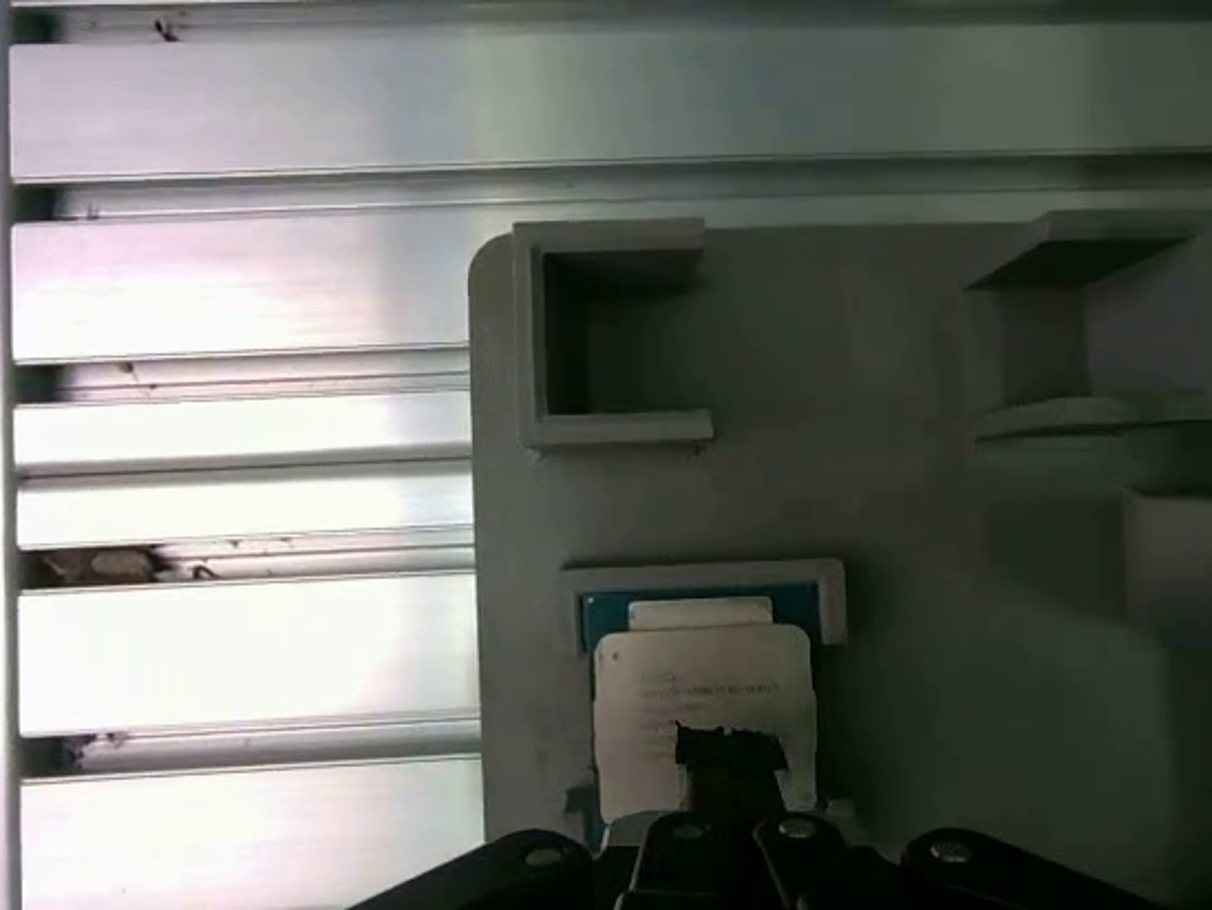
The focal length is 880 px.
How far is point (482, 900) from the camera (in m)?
0.097
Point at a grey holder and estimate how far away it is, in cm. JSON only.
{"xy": [1109, 299], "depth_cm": 18.2}
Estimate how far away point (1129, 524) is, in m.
0.190
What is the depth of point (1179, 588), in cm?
17.6
